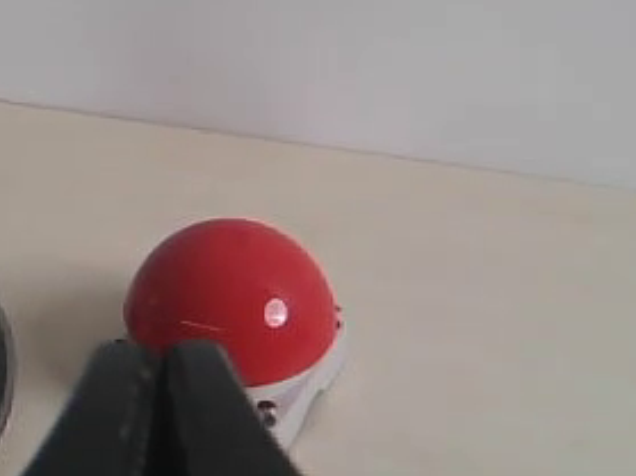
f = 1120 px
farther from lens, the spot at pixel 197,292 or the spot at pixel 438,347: the spot at pixel 438,347
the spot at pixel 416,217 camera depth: 64.2cm
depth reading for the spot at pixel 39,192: 64.0cm
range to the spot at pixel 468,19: 62.6cm
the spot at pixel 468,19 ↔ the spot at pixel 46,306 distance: 27.6cm
